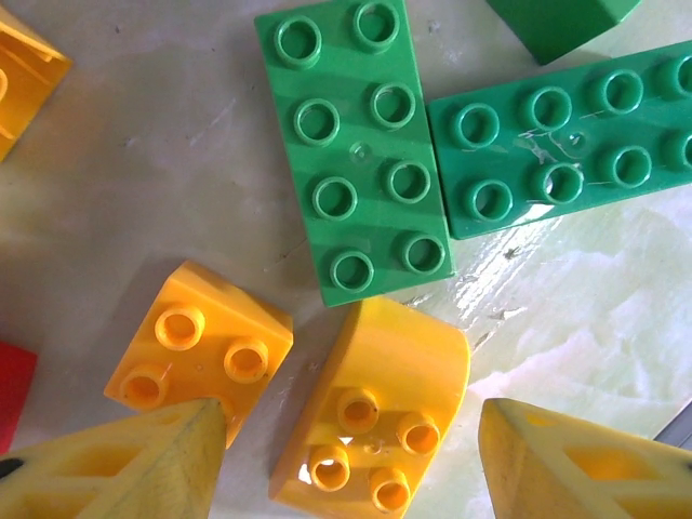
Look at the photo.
Operator: Down or up in the image: which way moves the gripper away from the green eight-stud brick at x=357, y=151?
Robot: down
Operator: Is the rounded orange-yellow studded plastic brick at x=373, y=415 within the 2 centimeters mark from the gripper's fingertips when measured in a straight line? Write 1 for yes and 0 for no.
Robot: 1
